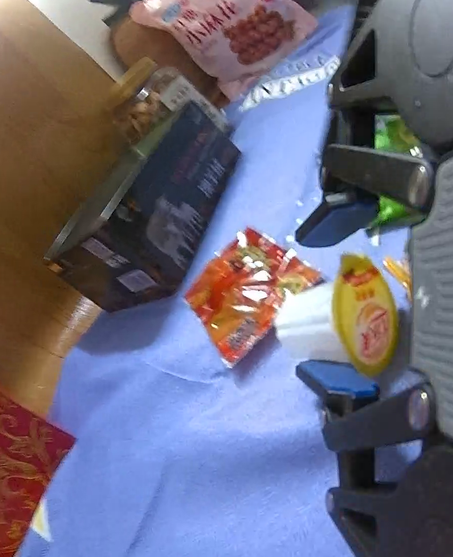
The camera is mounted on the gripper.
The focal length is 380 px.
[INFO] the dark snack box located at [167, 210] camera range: 311 mm
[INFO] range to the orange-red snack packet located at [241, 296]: 226 mm
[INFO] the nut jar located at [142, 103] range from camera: 411 mm
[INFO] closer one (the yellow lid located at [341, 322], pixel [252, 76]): The yellow lid located at [341, 322]
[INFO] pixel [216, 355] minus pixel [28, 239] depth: -165 mm
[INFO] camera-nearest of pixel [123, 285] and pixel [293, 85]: Pixel [123, 285]
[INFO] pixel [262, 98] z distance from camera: 464 mm
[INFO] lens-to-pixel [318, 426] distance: 146 mm
